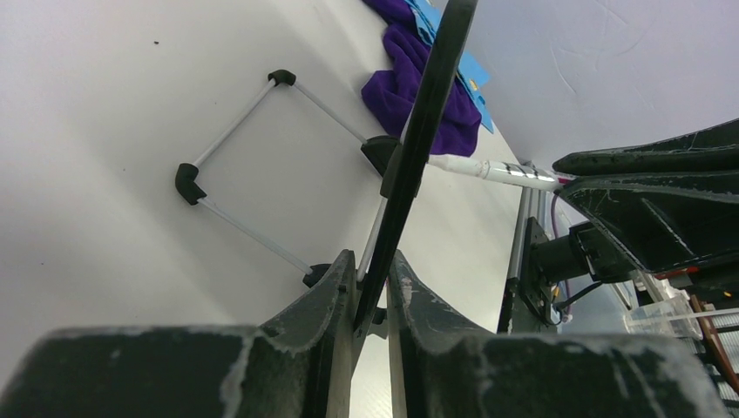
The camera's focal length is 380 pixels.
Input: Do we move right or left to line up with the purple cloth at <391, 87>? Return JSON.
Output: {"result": "right"}
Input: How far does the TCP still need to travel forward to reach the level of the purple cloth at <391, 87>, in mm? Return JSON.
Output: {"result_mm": 307}
